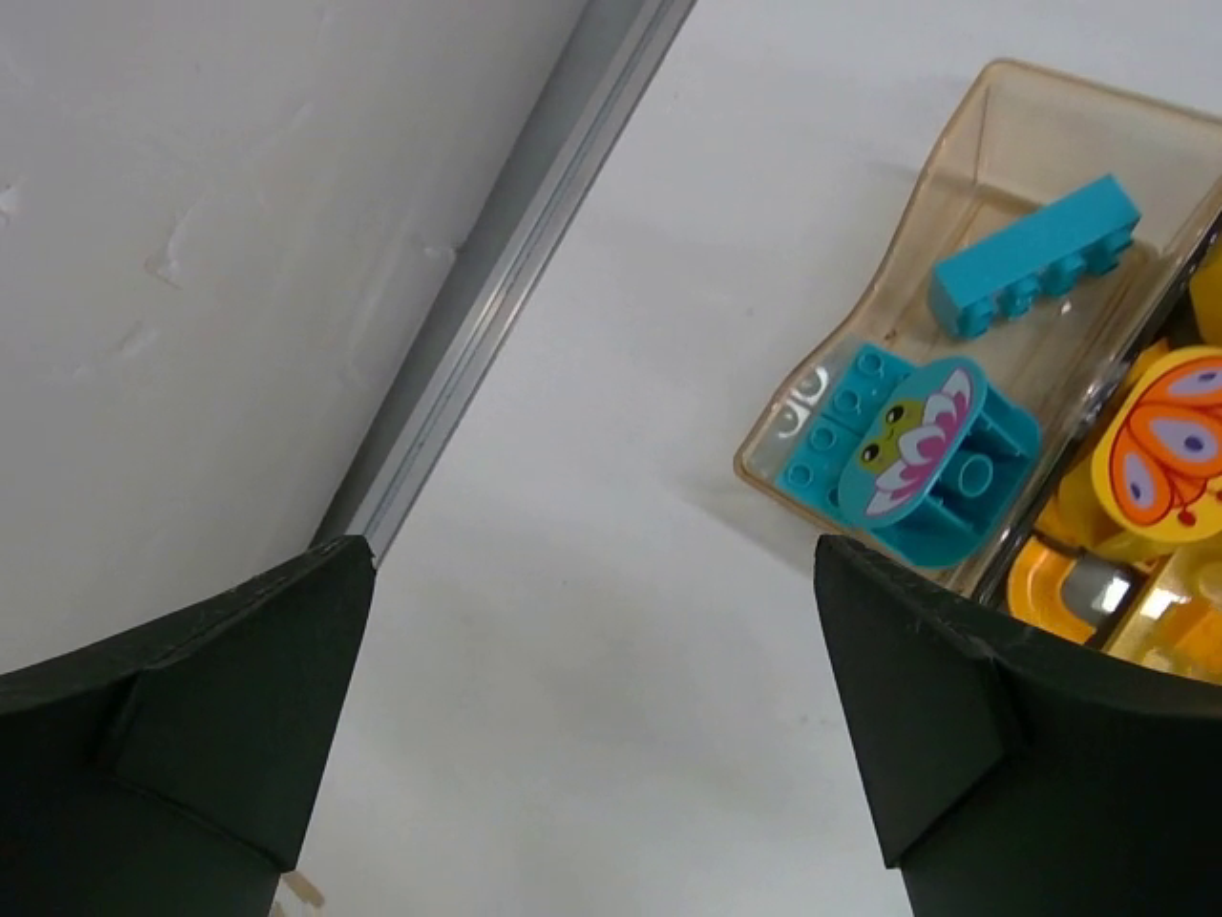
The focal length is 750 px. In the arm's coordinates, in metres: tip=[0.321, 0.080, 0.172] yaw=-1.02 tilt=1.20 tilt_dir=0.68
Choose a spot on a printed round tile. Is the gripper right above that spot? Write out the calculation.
Printed round tile: pixel (919, 455)
Where the gripper would land: (733, 617)
Gap right in the image ≈ 0.070 m
Gap up in the image ≈ 0.040 m
Image right, in the arm's axes = (cos(yaw), sin(yaw)) = (cos(-1.02), sin(-1.02)) = (0.523, -0.852)
Image up, in the arm's axes = (-sin(yaw), cos(yaw)) = (0.852, 0.523)
Move = gap right × image right + gap up × image up = 0.070 × (0.523, -0.852) + 0.040 × (0.852, 0.523) = (0.071, -0.039) m
New position = tip + move = (0.321, 0.080) + (0.071, -0.039) = (0.392, 0.041) m
Distance to move = √(0.071² + (-0.039)²) = 0.081 m
Lined up (within 0.02 m)? 0.081 ≥ 0.02, so no
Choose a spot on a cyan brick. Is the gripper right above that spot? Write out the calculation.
Cyan brick: pixel (1033, 249)
Where the gripper would land: (733, 617)
Gap right in the image ≈ 0.116 m
Gap up in the image ≈ 0.114 m
Image right, in the arm's axes = (cos(yaw), sin(yaw)) = (cos(-1.02), sin(-1.02)) = (0.523, -0.852)
Image up, in the arm's axes = (-sin(yaw), cos(yaw)) = (0.852, 0.523)
Move = gap right × image right + gap up × image up = 0.116 × (0.523, -0.852) + 0.114 × (0.852, 0.523) = (0.158, -0.039) m
New position = tip + move = (0.321, 0.080) + (0.158, -0.039) = (0.479, 0.041) m
Distance to move = √(0.158² + (-0.039)²) = 0.163 m
Lined up (within 0.02 m)? 0.163 ≥ 0.02, so no
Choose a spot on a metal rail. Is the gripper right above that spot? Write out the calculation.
Metal rail: pixel (497, 318)
Where the gripper would land: (733, 617)
Gap right in the image ≈ -0.113 m
Gap up in the image ≈ 0.153 m
Image right, in the arm's axes = (cos(yaw), sin(yaw)) = (cos(-1.02), sin(-1.02)) = (0.523, -0.852)
Image up, in the arm's axes = (-sin(yaw), cos(yaw)) = (0.852, 0.523)
Move = gap right × image right + gap up × image up = -0.113 × (0.523, -0.852) + 0.153 × (0.852, 0.523) = (0.071, 0.176) m
New position = tip + move = (0.321, 0.080) + (0.071, 0.176) = (0.392, 0.256) m
Distance to move = √(0.071² + 0.176²) = 0.190 m
Lined up (within 0.02 m)? 0.190 ≥ 0.02, so no
